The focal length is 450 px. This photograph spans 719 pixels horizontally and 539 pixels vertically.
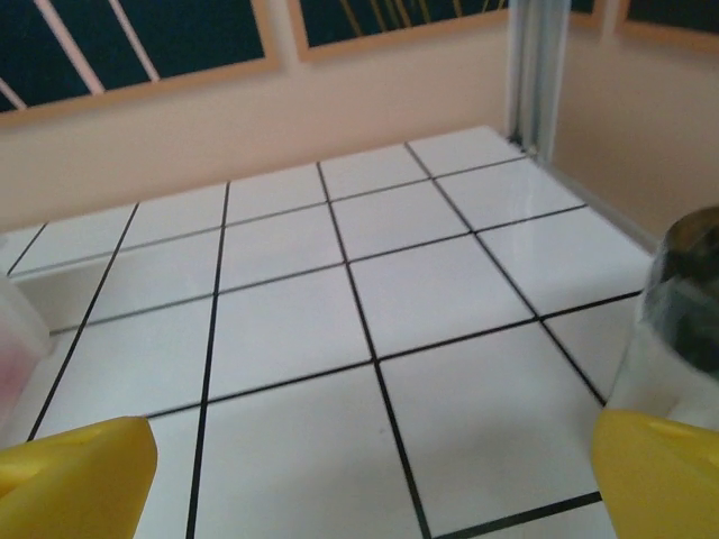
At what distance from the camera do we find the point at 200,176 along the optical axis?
0.486 metres

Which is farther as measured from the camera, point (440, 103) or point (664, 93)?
point (440, 103)

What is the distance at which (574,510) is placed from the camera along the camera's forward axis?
0.178 meters

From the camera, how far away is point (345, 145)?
497mm

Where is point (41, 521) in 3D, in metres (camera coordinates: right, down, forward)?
(-0.045, 0.035, 0.063)

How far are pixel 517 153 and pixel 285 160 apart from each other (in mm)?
245

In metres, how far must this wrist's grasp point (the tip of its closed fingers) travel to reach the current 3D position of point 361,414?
0.141

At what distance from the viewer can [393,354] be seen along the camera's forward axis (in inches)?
10.14

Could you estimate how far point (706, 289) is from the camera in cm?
11.7

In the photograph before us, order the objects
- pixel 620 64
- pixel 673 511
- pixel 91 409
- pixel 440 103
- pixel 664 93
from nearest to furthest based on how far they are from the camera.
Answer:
pixel 673 511, pixel 91 409, pixel 664 93, pixel 620 64, pixel 440 103

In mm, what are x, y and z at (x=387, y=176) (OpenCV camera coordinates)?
(27, -96, 436)

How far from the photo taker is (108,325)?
12.57 inches

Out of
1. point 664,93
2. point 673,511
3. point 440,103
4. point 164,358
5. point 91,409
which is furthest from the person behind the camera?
point 440,103

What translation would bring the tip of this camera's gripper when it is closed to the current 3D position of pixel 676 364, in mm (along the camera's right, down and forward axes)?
(92, -8, 37)

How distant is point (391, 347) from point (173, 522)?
5.48 inches

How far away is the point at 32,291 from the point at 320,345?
27.3cm

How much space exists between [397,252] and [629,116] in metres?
0.237

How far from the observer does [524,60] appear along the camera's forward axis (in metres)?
0.465

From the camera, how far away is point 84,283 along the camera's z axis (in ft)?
1.207

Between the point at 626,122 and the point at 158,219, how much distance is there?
1.445 ft

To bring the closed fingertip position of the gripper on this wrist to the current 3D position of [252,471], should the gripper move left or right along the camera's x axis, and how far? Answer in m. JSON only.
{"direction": "left", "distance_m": 0.054}

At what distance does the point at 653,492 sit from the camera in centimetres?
7.3

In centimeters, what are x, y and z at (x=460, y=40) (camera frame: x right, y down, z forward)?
(10.5, -24.2, 45.7)

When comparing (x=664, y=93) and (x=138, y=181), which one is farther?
(x=138, y=181)

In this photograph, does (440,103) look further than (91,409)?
Yes

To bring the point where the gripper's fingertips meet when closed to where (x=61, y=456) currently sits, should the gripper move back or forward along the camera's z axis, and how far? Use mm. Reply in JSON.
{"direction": "back", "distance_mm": 21}

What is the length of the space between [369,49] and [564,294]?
1.042 ft
